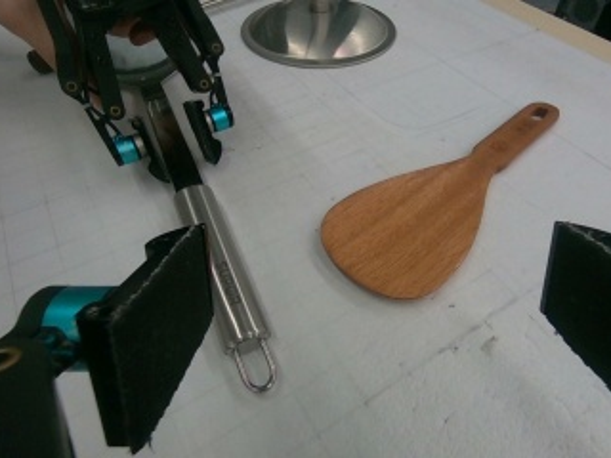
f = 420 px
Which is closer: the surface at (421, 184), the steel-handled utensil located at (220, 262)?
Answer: steel-handled utensil located at (220, 262)
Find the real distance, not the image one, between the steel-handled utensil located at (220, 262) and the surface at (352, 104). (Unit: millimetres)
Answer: 175
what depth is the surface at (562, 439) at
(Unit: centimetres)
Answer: 16.0
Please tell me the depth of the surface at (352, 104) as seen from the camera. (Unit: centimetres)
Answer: 31.7
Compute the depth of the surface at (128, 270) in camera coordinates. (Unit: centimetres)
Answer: 22.4
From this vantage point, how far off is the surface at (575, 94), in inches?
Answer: 12.6
